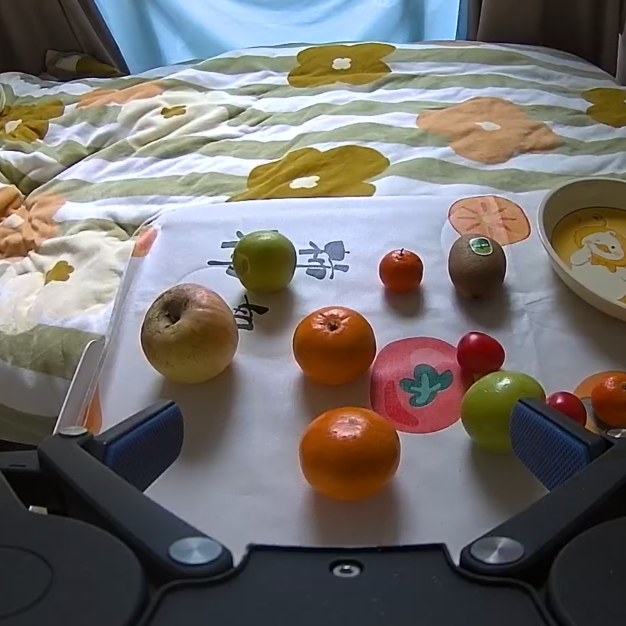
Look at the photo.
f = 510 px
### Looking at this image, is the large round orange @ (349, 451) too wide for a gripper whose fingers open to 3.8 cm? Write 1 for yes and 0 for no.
1

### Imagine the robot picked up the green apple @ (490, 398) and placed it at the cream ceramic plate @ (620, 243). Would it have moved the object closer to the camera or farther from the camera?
farther

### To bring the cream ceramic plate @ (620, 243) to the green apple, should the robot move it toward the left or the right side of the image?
left

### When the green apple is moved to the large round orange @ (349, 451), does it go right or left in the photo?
left

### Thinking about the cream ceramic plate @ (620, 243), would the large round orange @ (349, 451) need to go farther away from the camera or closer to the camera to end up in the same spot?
farther

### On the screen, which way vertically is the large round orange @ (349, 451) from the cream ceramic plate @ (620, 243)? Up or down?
down

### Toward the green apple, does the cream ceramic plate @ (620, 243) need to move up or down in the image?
down

